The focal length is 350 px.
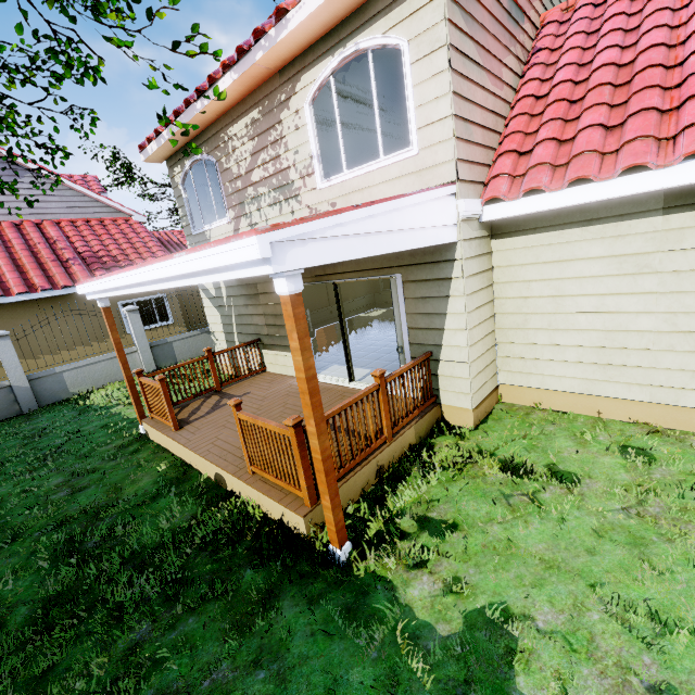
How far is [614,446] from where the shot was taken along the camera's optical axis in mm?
4492

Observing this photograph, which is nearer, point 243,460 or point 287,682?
point 287,682

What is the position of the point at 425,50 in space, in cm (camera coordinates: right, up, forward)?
(96, 367, 429)

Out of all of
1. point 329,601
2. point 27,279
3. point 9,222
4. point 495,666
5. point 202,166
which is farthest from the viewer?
point 9,222

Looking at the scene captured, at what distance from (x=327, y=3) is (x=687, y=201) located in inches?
198

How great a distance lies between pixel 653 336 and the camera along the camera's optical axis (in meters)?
4.50

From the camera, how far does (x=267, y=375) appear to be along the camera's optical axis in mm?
8609

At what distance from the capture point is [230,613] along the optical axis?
3.09 m

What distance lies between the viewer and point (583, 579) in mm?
2908

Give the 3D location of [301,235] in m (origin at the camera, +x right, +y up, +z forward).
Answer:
(-0.36, 0.88, 2.72)

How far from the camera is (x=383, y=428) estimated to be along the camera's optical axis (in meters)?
4.69

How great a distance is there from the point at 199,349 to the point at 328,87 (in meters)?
10.7

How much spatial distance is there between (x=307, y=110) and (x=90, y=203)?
51.7 ft

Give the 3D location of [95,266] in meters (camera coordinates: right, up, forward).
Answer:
(-10.34, 3.31, 14.23)

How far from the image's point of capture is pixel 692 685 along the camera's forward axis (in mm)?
2166

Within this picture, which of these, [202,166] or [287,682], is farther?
[202,166]

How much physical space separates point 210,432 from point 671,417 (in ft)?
22.4

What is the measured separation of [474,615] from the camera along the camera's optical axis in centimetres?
277

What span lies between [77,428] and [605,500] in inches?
392

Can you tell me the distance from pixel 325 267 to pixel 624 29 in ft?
18.3

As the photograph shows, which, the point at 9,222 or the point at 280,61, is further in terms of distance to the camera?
the point at 9,222

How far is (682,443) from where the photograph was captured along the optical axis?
14.3 feet

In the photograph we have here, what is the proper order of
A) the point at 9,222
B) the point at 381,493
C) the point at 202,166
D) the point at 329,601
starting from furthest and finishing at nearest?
the point at 9,222
the point at 202,166
the point at 381,493
the point at 329,601
